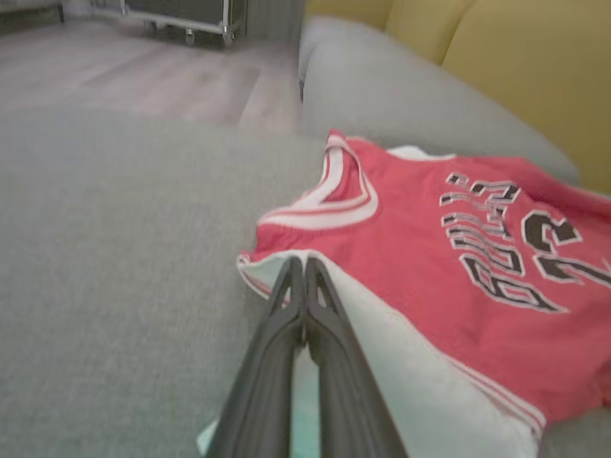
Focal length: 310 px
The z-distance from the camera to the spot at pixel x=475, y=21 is 1249mm.
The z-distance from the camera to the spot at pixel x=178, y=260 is 177mm.
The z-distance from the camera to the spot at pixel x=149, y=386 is 124mm.
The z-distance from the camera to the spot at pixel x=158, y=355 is 134mm.
